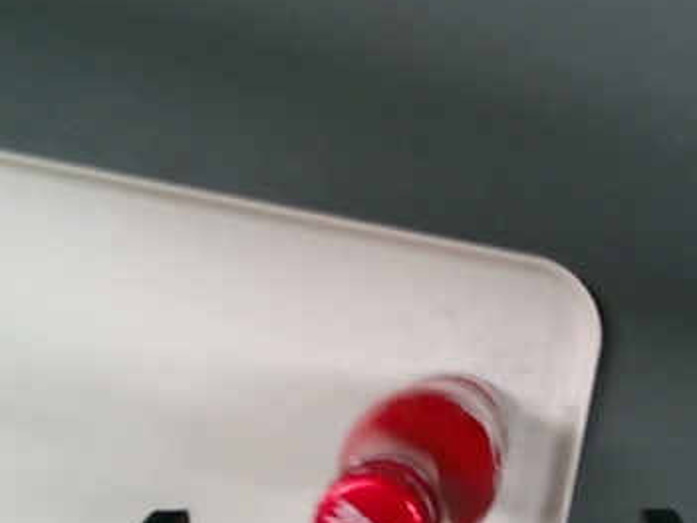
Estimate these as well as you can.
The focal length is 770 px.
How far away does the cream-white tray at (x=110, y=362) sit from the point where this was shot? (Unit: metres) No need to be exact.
0.39 metres

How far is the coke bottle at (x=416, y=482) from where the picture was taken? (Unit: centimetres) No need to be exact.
22 centimetres

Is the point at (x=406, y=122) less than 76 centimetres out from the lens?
Yes

